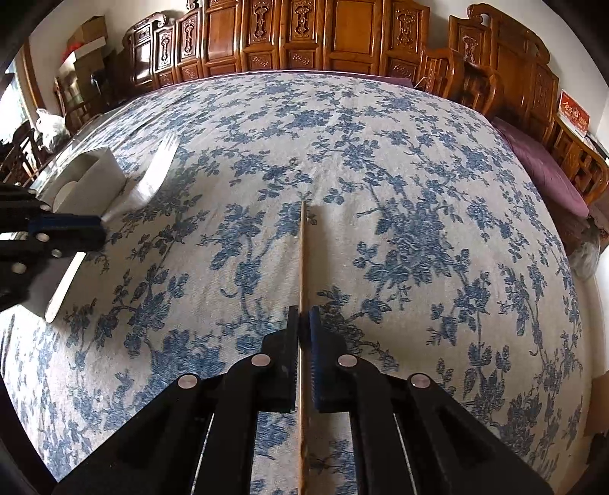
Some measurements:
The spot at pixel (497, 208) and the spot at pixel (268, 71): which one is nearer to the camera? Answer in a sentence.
In the depth comparison of the spot at pixel (497, 208) and the spot at pixel (268, 71), the closer one is the spot at pixel (497, 208).
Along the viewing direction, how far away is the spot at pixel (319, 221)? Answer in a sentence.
The spot at pixel (319, 221) sits 169 mm from the camera.
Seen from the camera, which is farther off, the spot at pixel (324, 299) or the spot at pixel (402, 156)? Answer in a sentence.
In terms of distance to the camera, between the spot at pixel (324, 299) and the spot at pixel (402, 156) the larger belongs to the spot at pixel (402, 156).
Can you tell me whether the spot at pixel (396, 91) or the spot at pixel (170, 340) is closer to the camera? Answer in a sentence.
In the depth comparison of the spot at pixel (396, 91) and the spot at pixel (170, 340), the closer one is the spot at pixel (170, 340).
